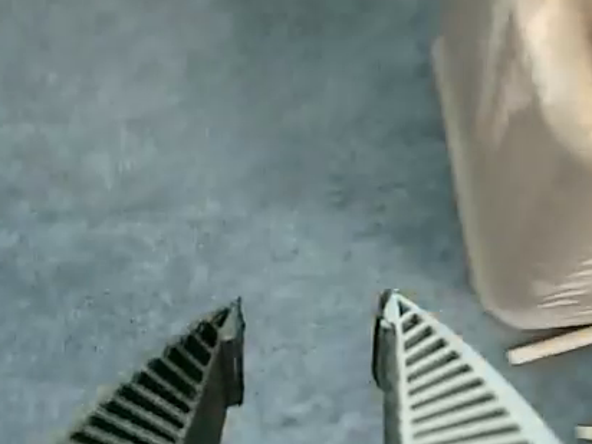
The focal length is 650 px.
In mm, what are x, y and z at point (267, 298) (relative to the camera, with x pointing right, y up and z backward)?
(-12, -33, -277)

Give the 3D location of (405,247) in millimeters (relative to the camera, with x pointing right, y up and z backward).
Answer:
(46, -11, -276)

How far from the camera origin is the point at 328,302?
27.3 cm

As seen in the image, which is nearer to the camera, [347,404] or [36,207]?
[347,404]

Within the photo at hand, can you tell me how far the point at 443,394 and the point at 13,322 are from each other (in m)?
0.25

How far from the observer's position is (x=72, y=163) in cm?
31.7

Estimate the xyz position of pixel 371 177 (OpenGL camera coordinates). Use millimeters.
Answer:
(34, 20, -290)

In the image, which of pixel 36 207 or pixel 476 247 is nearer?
pixel 476 247

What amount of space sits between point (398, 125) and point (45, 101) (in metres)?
0.18

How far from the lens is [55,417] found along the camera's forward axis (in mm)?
275

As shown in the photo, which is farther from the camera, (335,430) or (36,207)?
(36,207)

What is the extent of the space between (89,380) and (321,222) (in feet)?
0.40

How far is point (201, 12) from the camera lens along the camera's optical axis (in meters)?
0.34

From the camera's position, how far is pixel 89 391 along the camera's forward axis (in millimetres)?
276

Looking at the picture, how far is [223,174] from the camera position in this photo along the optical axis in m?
0.30

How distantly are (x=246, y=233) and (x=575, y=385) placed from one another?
145 mm

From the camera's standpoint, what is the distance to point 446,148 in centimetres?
28.8

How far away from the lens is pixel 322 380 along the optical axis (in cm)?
26.2

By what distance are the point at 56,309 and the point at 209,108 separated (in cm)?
11.8

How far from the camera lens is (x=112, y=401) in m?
0.10

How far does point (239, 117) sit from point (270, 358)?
0.12 metres
